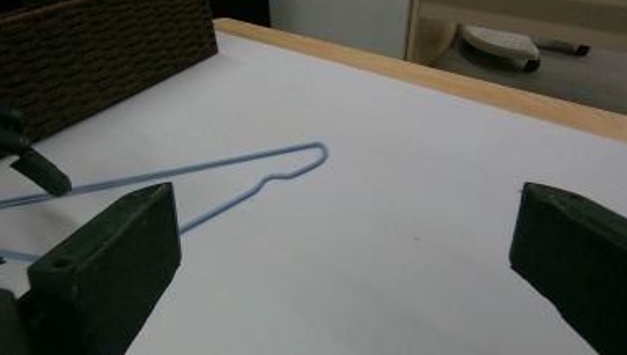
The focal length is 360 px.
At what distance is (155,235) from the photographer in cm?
8.0

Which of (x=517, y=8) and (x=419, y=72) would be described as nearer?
(x=419, y=72)

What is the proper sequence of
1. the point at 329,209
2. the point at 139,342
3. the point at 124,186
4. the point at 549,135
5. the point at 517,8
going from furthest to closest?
the point at 517,8 > the point at 549,135 > the point at 124,186 > the point at 329,209 > the point at 139,342

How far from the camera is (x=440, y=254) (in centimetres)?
26.2

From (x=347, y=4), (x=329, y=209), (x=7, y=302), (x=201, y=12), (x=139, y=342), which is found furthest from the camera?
(x=347, y=4)

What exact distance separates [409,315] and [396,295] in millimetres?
15

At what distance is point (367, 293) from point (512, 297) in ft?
0.312

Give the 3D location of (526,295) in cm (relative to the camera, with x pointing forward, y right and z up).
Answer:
(23.4, 14.1, -7.8)

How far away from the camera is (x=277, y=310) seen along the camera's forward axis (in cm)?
23.7

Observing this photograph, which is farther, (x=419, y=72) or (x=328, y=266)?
(x=419, y=72)

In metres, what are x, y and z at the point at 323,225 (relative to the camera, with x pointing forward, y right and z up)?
(0.288, 0.008, -0.039)

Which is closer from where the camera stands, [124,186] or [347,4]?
[124,186]

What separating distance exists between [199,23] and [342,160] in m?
0.318

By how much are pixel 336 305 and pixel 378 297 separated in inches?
1.15

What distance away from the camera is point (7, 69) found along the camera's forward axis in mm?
349

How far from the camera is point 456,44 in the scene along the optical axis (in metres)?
1.877

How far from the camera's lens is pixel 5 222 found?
0.308 meters

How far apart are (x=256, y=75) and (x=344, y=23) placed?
1198 millimetres

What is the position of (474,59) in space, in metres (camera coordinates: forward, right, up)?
(1.746, 0.801, 0.587)

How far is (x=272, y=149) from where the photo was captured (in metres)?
0.364

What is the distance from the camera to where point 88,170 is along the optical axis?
0.354m

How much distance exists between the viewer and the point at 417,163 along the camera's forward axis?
13.21 inches

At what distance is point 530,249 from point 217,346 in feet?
0.642
